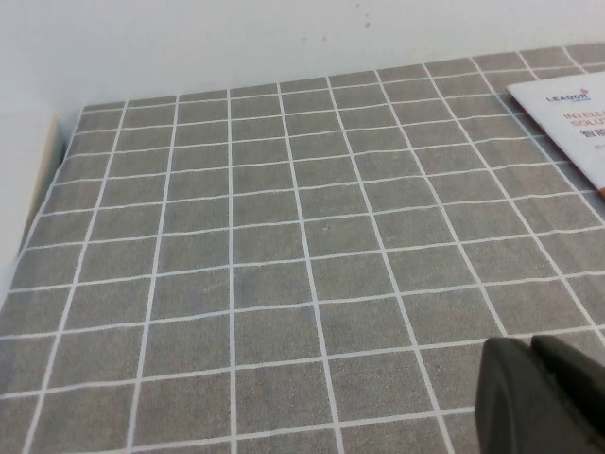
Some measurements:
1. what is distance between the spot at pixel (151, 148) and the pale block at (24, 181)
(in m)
~0.102 m
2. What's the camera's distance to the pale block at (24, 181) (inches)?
~17.9 in
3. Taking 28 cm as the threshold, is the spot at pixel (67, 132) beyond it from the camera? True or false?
true
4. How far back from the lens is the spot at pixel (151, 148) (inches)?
~19.1 in
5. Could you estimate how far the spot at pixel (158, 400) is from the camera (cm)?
~28.6 cm
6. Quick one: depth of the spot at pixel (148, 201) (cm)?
~42.4 cm
